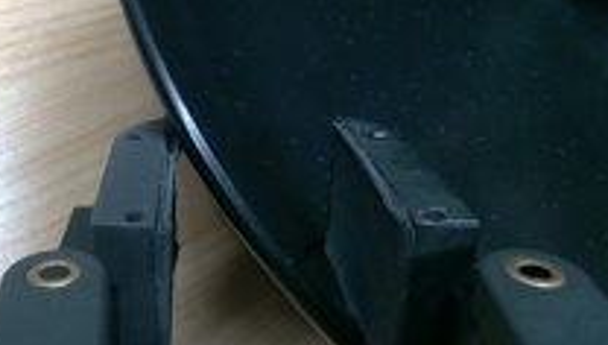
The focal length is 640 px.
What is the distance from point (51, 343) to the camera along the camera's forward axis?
5.7 cm

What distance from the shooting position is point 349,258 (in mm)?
97

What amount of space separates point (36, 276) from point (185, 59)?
6.2cm

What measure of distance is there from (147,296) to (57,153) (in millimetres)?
93

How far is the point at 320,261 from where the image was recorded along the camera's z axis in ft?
0.337

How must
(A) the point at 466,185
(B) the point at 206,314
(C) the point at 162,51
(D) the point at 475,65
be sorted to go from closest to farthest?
1. (C) the point at 162,51
2. (B) the point at 206,314
3. (A) the point at 466,185
4. (D) the point at 475,65

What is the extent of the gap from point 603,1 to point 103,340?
22.4cm

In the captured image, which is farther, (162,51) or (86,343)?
(162,51)

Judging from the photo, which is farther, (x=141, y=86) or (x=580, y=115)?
(x=580, y=115)

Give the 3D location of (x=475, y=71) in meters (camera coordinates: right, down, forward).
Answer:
(0.050, -0.031, 0.200)

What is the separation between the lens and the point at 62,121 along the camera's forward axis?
15.7 cm

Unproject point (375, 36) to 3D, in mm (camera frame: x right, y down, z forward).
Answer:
(19, -39, 184)

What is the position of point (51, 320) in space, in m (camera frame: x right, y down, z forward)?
(-0.025, 0.015, 0.060)

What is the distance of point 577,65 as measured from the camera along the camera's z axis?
8.68 inches

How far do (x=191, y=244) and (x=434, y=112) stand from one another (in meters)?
0.077

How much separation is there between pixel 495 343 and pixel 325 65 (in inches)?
4.31

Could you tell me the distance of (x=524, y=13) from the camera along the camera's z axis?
0.724 ft

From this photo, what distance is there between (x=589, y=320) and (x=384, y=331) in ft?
0.083

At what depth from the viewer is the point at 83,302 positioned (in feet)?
0.206

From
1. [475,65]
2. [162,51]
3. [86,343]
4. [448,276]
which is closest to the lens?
[86,343]

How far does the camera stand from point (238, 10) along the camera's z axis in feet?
0.510

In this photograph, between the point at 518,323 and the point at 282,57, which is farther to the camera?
the point at 282,57

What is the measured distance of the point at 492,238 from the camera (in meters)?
0.171
